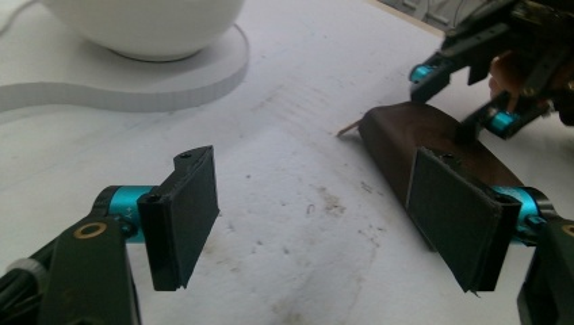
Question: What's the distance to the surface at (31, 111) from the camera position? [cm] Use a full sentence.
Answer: The surface at (31, 111) is at a depth of 16.8 cm.

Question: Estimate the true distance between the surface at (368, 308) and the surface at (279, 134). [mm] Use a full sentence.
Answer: A string stretched from the surface at (368, 308) to the surface at (279, 134) would measure 120 mm.

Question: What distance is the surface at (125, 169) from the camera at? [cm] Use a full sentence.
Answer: In this image, the depth of the surface at (125, 169) is roughly 15.7 cm.

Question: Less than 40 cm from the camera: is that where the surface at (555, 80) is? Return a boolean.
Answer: True

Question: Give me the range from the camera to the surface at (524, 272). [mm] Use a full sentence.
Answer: The depth of the surface at (524, 272) is 176 mm.

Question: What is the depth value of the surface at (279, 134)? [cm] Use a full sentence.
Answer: Along the camera's viewing axis, the surface at (279, 134) is 20.7 cm out.

